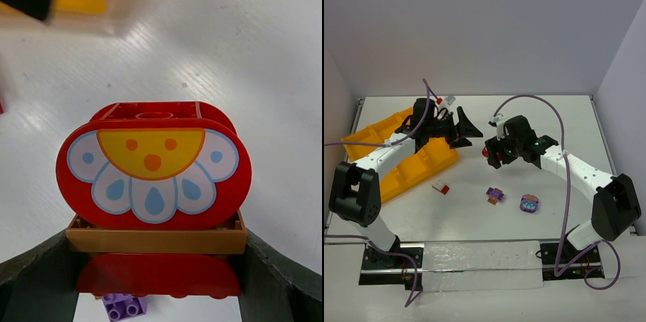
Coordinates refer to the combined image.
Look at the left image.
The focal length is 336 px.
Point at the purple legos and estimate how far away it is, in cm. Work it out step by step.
Pixel: (124, 307)
Endpoints: (105, 310), (143, 299)
Span in the image = √((143 − 105)² + (310 − 299)²) = 40 px
Physical span ≈ 3.3 cm
Depth = focal length × physical span / span in the image = 336 × 3.3 / 40 = 27.7 cm
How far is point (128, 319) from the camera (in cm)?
30.0
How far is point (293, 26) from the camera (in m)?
0.253
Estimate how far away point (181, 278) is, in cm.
12.2
